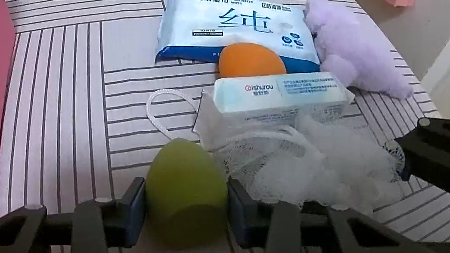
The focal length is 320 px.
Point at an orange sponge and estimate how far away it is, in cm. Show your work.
Location: (240, 59)
Opposite edges: (219, 60), (280, 58)
Apparent size = sqrt((280 - 219)^2 + (60 - 58)^2) = 61 px
Real size ≈ 3.9 cm
Distance from the camera = focal length * real size / apparent size = 320 * 3.9 / 61 = 20.5 cm
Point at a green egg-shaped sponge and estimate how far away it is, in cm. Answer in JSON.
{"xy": [185, 185], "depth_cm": 13.4}
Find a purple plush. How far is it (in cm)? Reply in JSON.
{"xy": [353, 51], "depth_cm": 20.1}
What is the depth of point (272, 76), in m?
0.170
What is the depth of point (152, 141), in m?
0.190
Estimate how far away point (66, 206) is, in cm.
16.0
